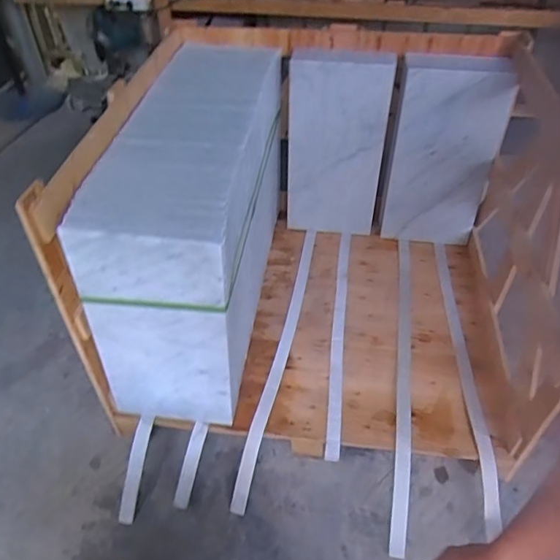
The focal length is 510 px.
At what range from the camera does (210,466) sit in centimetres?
142.1

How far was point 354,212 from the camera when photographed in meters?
1.945

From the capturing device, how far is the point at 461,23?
2.377 m

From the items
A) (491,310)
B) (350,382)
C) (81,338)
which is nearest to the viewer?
(81,338)

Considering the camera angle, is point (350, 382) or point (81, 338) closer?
point (81, 338)

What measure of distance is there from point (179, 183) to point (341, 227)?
982 millimetres

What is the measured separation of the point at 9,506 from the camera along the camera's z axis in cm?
132.4

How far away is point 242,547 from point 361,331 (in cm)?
70.1

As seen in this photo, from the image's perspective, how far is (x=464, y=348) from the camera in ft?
4.981

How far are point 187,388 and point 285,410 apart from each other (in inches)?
11.15

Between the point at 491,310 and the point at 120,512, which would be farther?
the point at 491,310

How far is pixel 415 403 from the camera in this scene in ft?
4.570

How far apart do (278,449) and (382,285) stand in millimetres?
669

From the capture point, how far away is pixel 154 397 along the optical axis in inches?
51.03

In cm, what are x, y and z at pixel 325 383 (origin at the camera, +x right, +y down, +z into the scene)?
(13.1, 29.4, 144.2)

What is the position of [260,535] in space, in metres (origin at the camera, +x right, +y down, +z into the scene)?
(-0.048, 0.627, 1.246)

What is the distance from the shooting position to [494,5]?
246.4cm

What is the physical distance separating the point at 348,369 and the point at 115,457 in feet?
2.291

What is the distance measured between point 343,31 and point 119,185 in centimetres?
94.1

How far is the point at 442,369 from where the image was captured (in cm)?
147.4

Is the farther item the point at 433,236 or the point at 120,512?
the point at 433,236

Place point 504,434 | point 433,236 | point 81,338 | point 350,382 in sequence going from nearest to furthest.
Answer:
point 81,338 → point 504,434 → point 350,382 → point 433,236

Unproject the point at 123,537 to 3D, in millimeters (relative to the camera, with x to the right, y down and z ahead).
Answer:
(-386, 632, 1251)
